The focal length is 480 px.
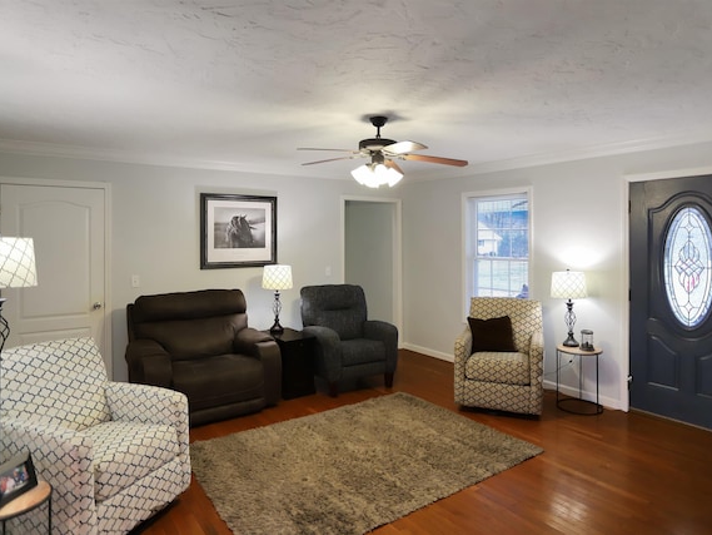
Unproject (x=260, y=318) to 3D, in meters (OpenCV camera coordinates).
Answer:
(-1.04, 0.56, 5.20)

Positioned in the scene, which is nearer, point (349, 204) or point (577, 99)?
point (577, 99)

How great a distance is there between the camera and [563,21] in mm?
1804

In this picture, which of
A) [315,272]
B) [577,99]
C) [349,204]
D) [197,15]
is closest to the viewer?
[197,15]

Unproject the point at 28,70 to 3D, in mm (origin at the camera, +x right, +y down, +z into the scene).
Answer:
(-1585, -950, 2293)

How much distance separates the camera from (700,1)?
5.40ft

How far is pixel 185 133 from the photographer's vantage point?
359 centimetres

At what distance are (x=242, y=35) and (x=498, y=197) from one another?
3766mm

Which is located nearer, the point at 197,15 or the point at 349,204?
the point at 197,15

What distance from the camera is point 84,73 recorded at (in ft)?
7.62

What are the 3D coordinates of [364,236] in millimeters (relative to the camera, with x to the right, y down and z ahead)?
(125, -443, 6731)

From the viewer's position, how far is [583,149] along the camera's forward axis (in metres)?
4.18

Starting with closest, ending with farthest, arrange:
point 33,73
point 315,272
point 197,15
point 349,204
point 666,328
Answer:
point 197,15 → point 33,73 → point 666,328 → point 315,272 → point 349,204

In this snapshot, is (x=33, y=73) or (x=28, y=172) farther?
(x=28, y=172)

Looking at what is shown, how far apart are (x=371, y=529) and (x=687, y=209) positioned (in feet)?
10.8

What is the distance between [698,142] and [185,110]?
3.69m

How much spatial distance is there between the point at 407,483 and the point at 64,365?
6.90 ft

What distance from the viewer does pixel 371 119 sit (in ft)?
10.3

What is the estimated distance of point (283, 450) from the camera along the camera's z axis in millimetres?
3311

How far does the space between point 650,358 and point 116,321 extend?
4.68 meters

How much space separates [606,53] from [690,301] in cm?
251

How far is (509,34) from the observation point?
191 cm

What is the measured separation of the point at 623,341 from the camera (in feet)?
13.4
